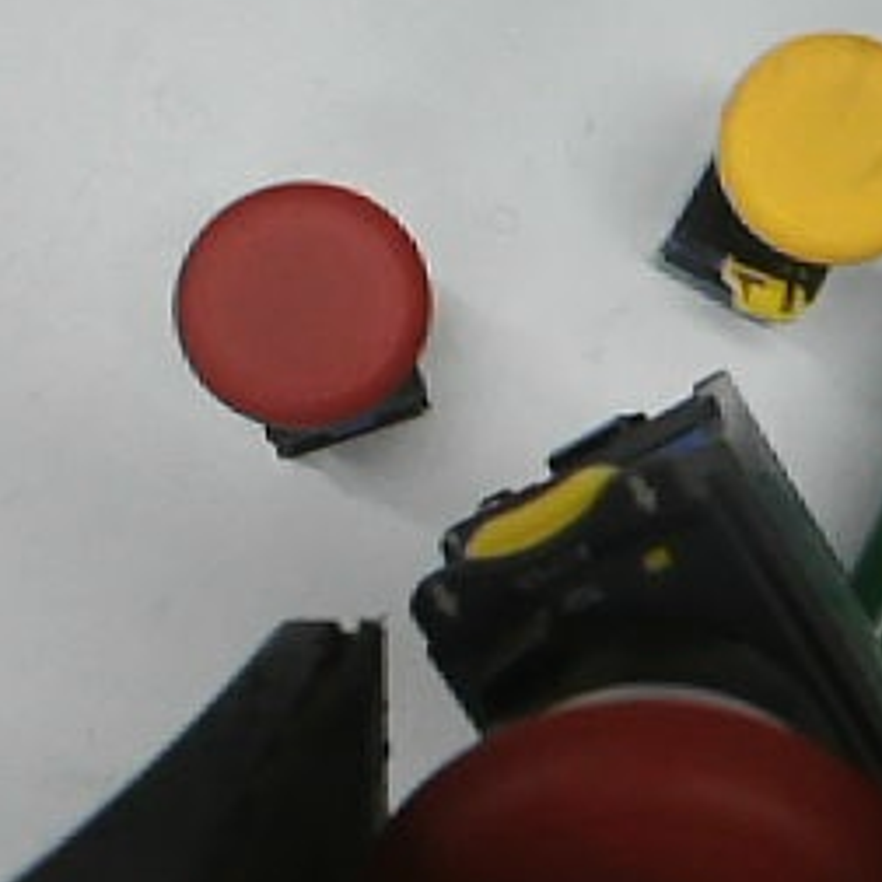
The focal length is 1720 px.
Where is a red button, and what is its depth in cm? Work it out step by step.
Location: (306, 299)
Endpoints: (176, 304), (428, 304)
Size in the image = 428 - 176 = 252 px
Actual size ≈ 3.7 cm
Depth = focal length × actual size / size in the image = 1720 × 3.7 / 252 = 25.3 cm
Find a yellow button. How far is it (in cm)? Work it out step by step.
Location: (834, 124)
Endpoints: (834, 36), (834, 260)
Size in the image = 260 - 36 = 224 px
Actual size ≈ 3.6 cm
Depth = focal length × actual size / size in the image = 1720 × 3.6 / 224 = 27.6 cm
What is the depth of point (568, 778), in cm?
10.1
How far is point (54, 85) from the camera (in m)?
0.333
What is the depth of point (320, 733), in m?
0.096
